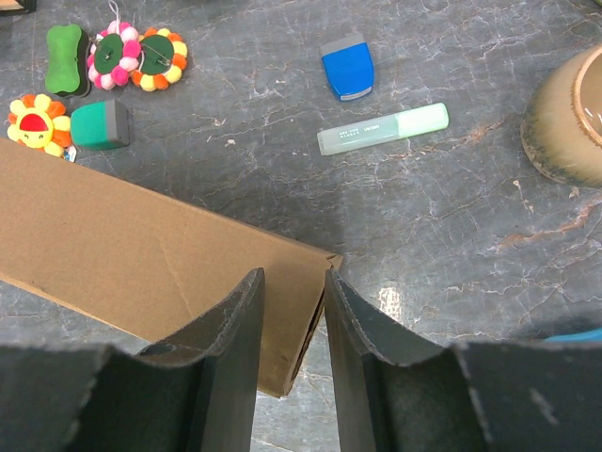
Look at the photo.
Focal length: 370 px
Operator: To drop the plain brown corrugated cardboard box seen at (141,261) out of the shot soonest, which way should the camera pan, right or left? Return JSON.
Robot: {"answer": "right"}
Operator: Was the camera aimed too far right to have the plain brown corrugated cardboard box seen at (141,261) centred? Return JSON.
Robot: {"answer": "yes"}
